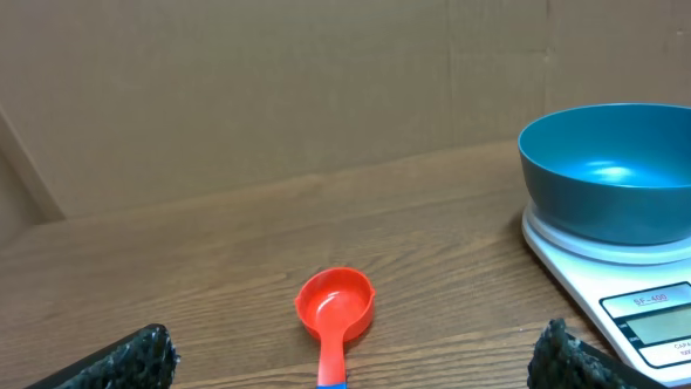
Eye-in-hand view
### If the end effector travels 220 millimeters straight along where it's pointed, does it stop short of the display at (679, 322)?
No.

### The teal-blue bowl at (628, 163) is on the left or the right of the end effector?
Right!

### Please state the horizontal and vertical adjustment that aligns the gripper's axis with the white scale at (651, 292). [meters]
Go 0.210 meters right and 0.099 meters down.

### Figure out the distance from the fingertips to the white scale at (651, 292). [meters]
Approximately 0.275 meters.

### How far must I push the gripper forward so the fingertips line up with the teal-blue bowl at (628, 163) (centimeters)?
Approx. 28.0 centimeters.

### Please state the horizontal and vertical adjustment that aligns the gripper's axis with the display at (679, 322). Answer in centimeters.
Shift 21.3 centimeters right and 10.3 centimeters down.

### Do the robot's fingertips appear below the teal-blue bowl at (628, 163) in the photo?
Yes.

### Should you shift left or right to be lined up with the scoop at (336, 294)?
I'm going with left.

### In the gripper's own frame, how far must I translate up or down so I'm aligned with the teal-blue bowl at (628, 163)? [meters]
You'd move 0.047 meters down.

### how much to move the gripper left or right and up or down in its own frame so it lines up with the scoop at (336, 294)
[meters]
It's 0.020 meters left and 0.139 meters down.

